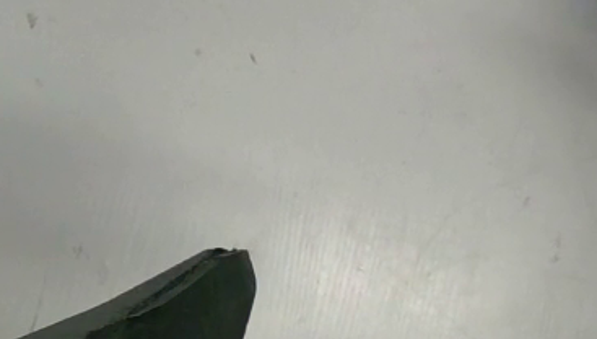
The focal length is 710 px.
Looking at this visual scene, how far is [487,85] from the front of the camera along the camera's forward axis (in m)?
0.527

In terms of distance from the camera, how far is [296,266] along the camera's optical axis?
498mm

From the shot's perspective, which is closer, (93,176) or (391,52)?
(93,176)

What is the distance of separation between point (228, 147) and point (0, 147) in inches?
5.24

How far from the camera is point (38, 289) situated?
474mm

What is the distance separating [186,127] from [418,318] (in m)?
0.210

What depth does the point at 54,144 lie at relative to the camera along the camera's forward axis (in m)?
0.479

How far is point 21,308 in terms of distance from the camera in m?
0.472

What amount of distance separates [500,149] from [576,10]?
0.134 m

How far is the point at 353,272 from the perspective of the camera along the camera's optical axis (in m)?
0.504

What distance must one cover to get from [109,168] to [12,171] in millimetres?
54

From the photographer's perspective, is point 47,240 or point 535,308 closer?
point 47,240

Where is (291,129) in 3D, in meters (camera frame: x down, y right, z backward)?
(-0.027, -0.002, -0.502)

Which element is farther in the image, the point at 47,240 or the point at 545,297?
the point at 545,297

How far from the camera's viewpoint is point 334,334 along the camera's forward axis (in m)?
0.500

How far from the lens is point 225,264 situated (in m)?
0.141

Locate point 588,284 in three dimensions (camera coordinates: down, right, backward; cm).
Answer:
(9.2, 23.0, -53.2)

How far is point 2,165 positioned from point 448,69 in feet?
0.984

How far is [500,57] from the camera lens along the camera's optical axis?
0.529 m

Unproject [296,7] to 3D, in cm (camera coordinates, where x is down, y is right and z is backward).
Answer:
(-11.3, 0.1, -50.6)

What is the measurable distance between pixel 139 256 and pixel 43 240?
56 millimetres
